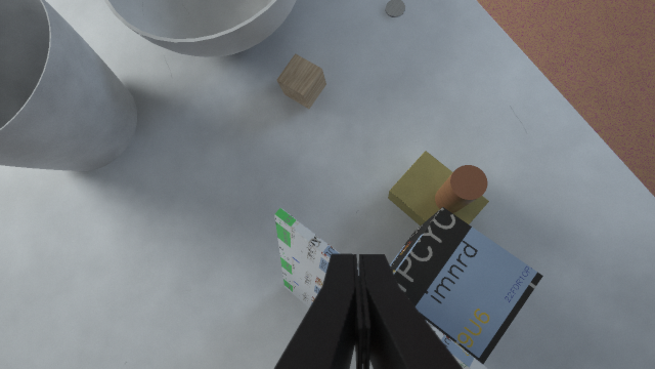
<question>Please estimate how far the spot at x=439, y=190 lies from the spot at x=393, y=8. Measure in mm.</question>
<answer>201 mm</answer>
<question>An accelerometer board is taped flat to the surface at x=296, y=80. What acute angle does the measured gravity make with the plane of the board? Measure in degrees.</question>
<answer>90°</answer>
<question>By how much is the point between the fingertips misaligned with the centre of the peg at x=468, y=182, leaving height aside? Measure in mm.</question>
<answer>85 mm</answer>
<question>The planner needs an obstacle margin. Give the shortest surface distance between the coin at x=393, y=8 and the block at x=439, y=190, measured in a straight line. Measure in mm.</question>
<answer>148 mm</answer>
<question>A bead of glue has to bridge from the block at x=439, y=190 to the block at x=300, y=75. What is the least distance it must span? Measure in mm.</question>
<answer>113 mm</answer>
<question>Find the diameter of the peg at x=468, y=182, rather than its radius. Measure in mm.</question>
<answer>22 mm</answer>
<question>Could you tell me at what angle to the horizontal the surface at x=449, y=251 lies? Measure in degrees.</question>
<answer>0°</answer>
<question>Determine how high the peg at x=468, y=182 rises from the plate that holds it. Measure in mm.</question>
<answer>61 mm</answer>
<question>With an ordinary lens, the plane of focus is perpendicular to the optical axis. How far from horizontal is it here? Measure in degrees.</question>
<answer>14°</answer>
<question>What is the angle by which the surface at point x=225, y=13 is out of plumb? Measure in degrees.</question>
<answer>90°</answer>
